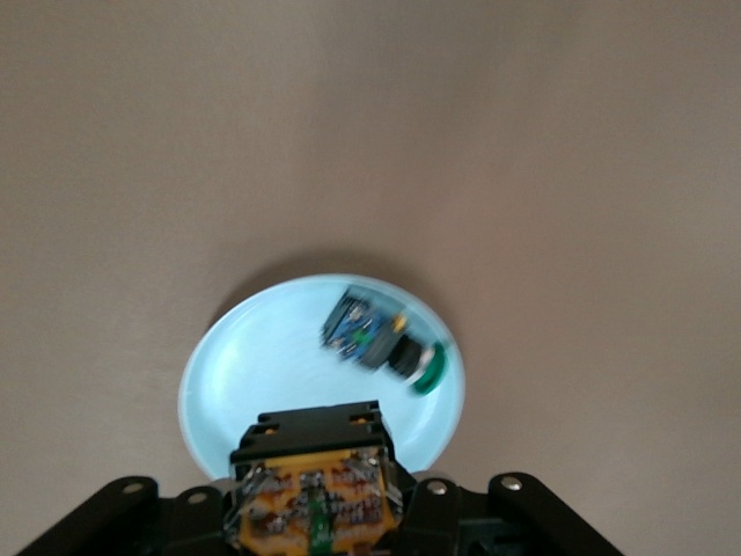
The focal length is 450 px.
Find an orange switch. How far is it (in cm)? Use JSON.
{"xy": [314, 482], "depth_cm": 10.6}
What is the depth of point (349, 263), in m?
0.288
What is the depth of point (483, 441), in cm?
35.3
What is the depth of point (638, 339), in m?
0.343
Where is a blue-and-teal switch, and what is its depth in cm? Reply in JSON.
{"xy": [375, 336], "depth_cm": 27.4}
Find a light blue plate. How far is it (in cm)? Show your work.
Pixel: (261, 360)
Opposite edges: (182, 379), (463, 370)
Size in the image = √((463 − 182)² + (379 − 370)²) = 281 px
Physical size ≈ 18.1 cm
Depth = focal length × physical size ÷ size in the image = 450 × 18.1 ÷ 281 = 29.0 cm
